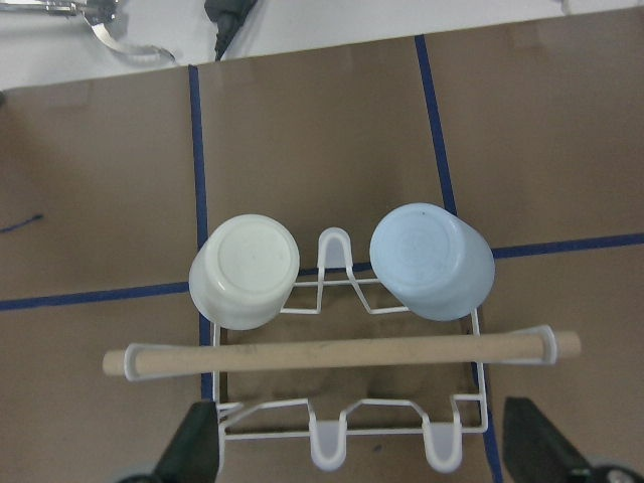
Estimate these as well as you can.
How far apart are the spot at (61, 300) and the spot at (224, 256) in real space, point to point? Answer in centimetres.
26.1cm
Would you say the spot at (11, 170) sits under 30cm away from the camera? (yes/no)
no
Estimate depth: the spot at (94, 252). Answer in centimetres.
45.4cm
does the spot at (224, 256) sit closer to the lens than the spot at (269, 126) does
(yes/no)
yes
